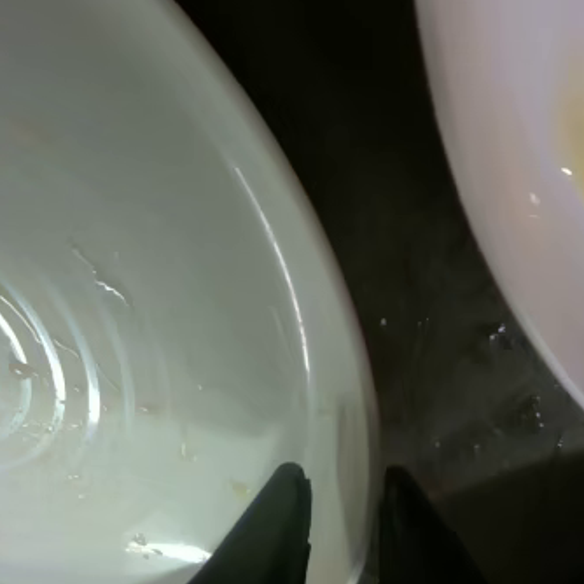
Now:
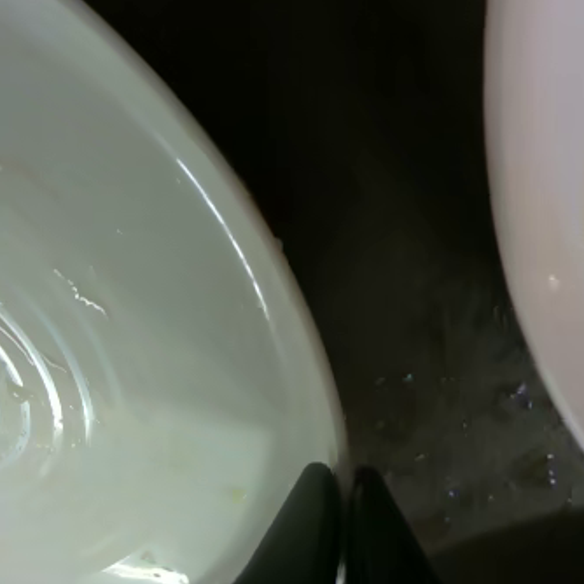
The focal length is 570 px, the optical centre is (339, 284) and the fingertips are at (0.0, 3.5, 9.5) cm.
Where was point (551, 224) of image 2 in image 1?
[516, 136]
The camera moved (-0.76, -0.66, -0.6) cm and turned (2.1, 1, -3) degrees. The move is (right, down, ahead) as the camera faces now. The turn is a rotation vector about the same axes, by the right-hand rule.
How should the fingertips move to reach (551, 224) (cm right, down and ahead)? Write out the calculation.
Match in image 1: (516, 136)
Lens distortion: small
Without the rotation = (516, 136) rotated by (-2.1, -1, 3) degrees = (511, 168)
Parallax in y = 168 - 224 = -56 px
Pixels from centre = 168 - 284 = -116 px
Depth = (focal length · move down - pixels from centre · move ahead) / parallax = (570 · (-0.66) - (-116) · (-0.6)) / (-56) = (-376.2 - 69.6) / (-56) = -445.8 / (-56) = 8.0 cm
Right of the camera = (x - centre x) · depth / focal length = (551 - 339) · 8.0 / 570 = 3.0 cm
Down from the camera = (y - centre y) · depth / focal length = (224 - 284) · 8.0 / 570 = -0.8 cm
Offset = (right, down, depth) - fingertips = (3.0, -0.8, 8.0) - (0.0, 3.5, 9.5) = (3.0, -4.3, -1.5) cm
Between the fingers? no
